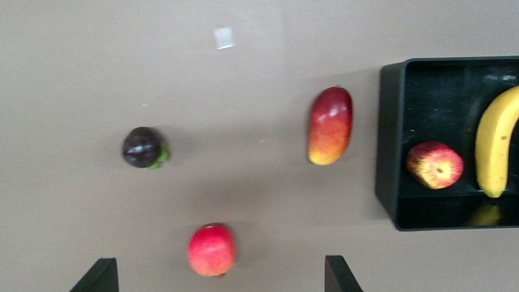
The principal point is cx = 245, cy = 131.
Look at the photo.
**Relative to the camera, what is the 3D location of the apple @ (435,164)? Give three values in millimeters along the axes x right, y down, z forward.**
(278, 48, 511)

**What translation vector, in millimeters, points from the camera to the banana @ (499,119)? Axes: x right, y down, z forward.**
(384, -19, 527)

